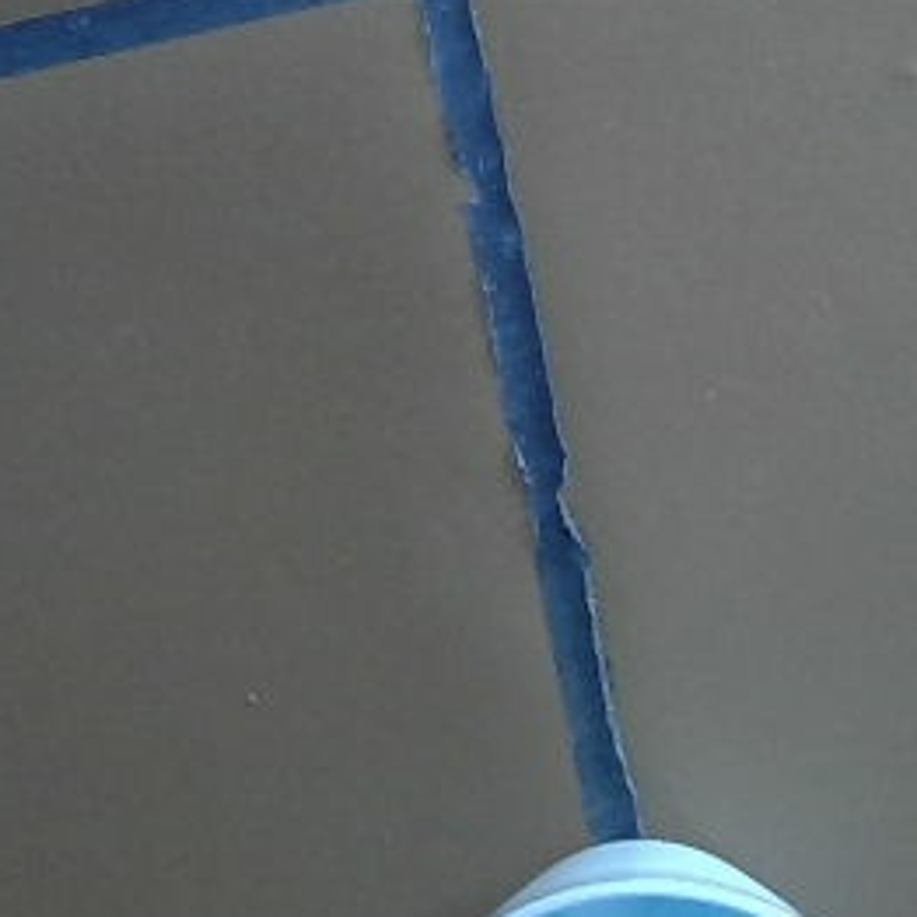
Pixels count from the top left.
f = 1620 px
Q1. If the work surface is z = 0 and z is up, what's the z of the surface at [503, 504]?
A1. Around 0 mm

